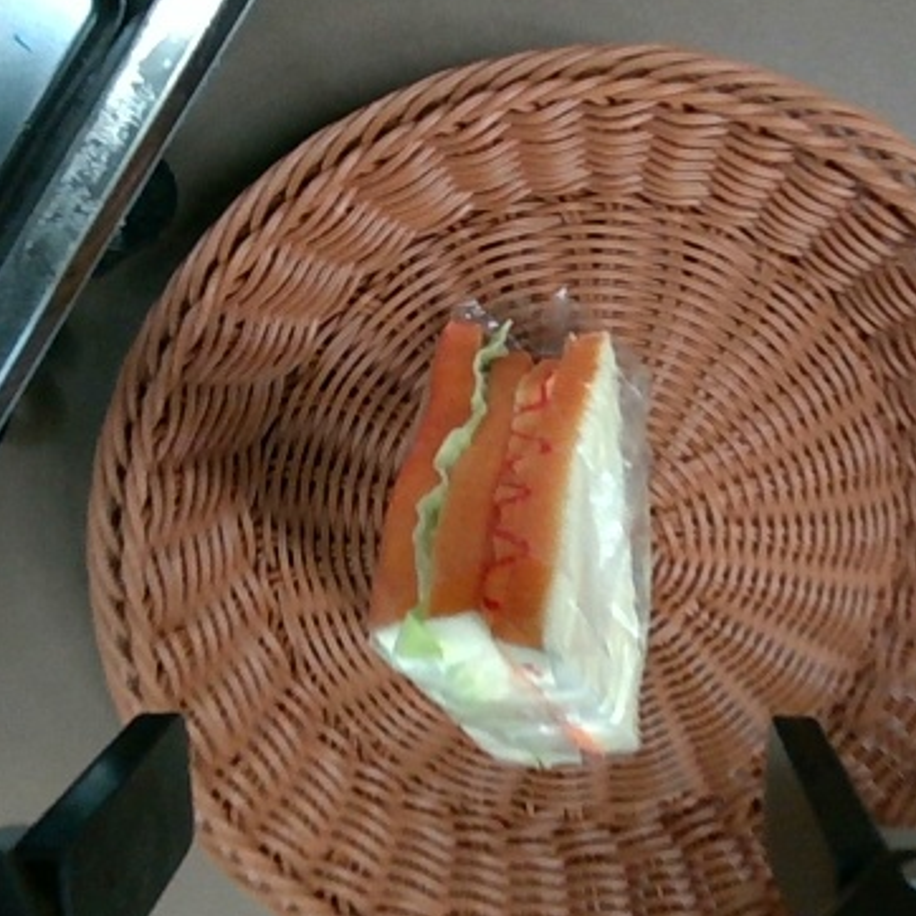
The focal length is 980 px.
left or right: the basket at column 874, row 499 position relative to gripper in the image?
right

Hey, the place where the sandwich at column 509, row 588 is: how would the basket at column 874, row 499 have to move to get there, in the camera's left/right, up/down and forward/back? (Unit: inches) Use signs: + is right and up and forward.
-4.6, -0.3, -4.8

